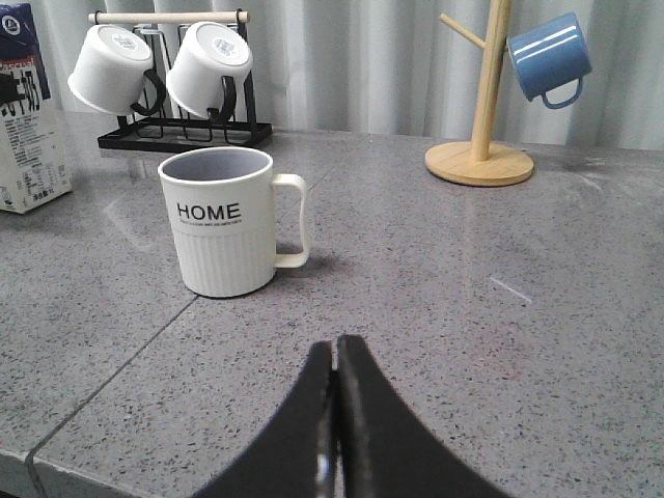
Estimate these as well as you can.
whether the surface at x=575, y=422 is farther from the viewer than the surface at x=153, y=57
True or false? False
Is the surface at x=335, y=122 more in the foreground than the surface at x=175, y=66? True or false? False
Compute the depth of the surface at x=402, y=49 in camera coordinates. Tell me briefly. 756 mm from the camera.
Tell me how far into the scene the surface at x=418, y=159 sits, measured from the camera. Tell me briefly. The camera is 675 mm from the surface at x=418, y=159.
